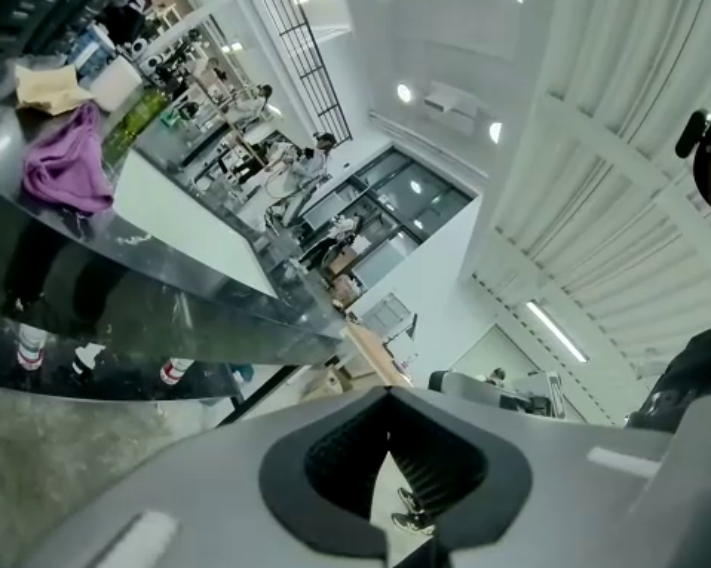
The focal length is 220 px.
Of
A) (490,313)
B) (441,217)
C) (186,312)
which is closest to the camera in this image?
(186,312)

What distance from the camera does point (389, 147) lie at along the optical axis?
614.8cm

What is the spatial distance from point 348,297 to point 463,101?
508.2 cm

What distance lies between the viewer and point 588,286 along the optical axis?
1757 mm

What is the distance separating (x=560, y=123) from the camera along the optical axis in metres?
0.995

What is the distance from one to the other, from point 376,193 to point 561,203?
16.118ft

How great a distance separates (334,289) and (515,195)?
381.6cm

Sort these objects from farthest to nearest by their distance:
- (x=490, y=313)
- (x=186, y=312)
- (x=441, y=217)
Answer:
1. (x=441, y=217)
2. (x=490, y=313)
3. (x=186, y=312)

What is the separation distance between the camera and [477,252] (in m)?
3.116

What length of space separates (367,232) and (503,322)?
3.812 meters

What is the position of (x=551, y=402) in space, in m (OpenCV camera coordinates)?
(0.184, 0.117, 0.154)

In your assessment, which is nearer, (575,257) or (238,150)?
(238,150)

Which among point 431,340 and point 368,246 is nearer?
point 431,340

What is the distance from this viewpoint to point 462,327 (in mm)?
4085

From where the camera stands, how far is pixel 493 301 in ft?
13.244

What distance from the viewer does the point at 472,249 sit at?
312.8 cm

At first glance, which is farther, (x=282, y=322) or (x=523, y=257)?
(x=523, y=257)

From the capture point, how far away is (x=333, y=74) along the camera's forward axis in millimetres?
4513

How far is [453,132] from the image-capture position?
4621mm

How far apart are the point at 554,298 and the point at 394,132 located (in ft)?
20.184

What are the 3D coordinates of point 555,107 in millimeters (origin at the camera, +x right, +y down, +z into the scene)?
(1329, -1222, 921)

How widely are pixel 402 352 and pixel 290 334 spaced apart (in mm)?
2032

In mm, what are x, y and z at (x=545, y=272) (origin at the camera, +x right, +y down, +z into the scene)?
(2449, -144, 2316)
